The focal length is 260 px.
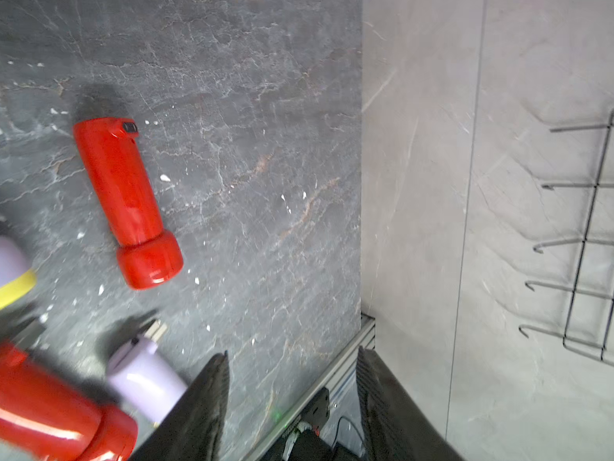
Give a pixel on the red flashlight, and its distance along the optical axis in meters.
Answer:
[127,200], 0.181 meters

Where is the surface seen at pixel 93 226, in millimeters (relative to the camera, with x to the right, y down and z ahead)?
(-168, -3, 197)

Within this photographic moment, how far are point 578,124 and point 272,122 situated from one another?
434mm

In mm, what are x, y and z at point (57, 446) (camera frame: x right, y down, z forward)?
(-167, 135, 172)

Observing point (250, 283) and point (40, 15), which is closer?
point (40, 15)

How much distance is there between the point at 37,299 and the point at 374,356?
0.233 m

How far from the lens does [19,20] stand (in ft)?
0.499

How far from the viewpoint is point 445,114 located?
482mm

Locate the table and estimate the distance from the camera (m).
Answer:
(264, 159), 0.326 m

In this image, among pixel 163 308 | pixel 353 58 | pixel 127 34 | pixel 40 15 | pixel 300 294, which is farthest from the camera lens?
pixel 353 58

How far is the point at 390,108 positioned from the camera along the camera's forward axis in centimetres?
53.6

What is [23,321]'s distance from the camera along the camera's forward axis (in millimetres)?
175

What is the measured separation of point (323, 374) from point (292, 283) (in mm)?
214

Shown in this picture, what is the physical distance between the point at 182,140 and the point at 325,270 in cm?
31.1

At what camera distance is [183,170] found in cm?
24.7

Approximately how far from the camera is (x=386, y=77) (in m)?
0.525

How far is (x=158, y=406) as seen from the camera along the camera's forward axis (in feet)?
0.747

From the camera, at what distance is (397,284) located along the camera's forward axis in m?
0.618

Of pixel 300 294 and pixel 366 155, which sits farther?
pixel 366 155
